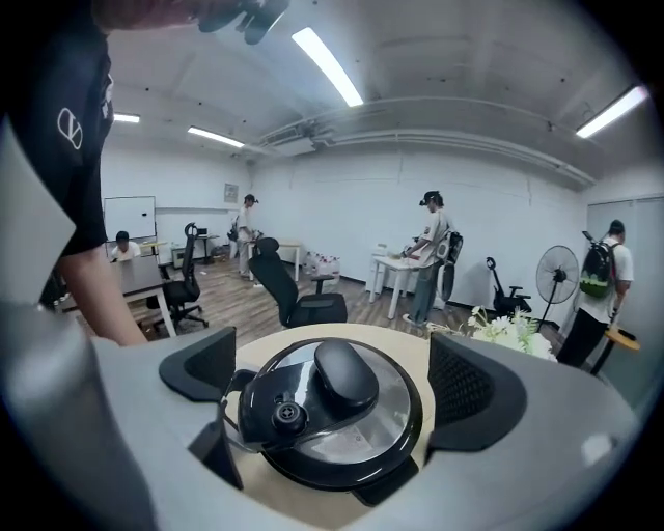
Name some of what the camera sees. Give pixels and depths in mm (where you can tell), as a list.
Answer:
- small valve knob [288, 418]
- black lid handle [347, 375]: 159 mm
- standing fan [553, 276]

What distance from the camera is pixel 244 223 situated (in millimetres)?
2817

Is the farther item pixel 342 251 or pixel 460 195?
pixel 342 251

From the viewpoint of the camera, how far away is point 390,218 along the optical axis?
279.5 cm

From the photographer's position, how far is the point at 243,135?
10.211 feet

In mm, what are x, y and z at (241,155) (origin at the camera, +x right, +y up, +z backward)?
(-2790, 3270, -3963)

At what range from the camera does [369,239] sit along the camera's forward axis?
3.042 meters

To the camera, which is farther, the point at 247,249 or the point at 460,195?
the point at 247,249

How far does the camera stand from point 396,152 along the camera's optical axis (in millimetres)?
2540

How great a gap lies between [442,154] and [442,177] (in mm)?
473

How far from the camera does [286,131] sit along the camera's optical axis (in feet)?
8.445

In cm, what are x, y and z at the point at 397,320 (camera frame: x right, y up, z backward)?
(94.1, -86.0, -201.0)

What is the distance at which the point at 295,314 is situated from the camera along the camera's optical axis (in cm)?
134.8

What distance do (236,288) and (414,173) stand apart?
386.7 centimetres

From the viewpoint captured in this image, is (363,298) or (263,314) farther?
(363,298)

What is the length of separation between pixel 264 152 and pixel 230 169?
4.302 feet

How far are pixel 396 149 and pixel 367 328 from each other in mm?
3244

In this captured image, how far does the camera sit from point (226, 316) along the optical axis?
1.756 m
